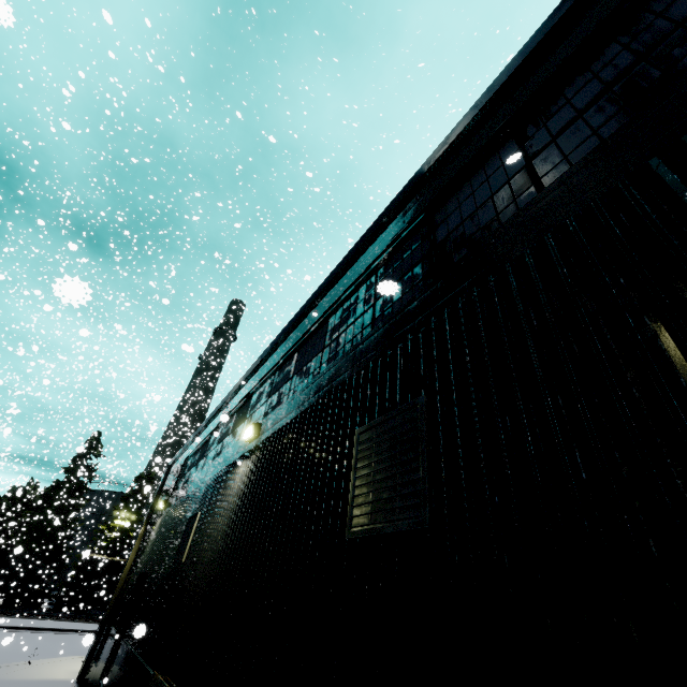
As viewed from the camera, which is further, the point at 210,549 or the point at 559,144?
the point at 210,549

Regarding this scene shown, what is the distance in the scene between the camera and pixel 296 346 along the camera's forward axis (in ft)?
23.6

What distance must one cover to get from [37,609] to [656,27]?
50983 mm

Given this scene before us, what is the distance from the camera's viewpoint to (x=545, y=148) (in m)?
3.18

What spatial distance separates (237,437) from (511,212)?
7.71 metres

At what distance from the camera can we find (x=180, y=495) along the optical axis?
36.8ft

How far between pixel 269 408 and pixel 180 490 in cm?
694

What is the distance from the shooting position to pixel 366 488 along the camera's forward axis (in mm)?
3023

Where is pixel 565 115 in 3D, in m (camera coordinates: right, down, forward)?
(2.03, -2.09, 3.14)

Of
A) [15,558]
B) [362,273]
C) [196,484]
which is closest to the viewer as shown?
[362,273]

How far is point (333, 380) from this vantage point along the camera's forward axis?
469 centimetres

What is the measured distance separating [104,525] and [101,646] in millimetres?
37886

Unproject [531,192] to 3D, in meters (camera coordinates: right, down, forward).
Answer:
(1.69, -1.35, 3.08)

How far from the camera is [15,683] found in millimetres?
11211

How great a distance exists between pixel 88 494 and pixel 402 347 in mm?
63755

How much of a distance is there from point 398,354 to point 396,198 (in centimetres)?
283

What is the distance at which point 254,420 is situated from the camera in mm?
7883

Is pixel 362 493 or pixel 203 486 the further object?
pixel 203 486

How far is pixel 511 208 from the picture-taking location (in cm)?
323

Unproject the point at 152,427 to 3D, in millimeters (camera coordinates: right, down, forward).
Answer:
(-5491, 2428, 9898)

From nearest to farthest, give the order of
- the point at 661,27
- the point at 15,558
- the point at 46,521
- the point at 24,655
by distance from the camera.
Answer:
1. the point at 661,27
2. the point at 24,655
3. the point at 15,558
4. the point at 46,521

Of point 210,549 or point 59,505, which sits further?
point 59,505

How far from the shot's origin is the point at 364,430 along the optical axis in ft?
11.3
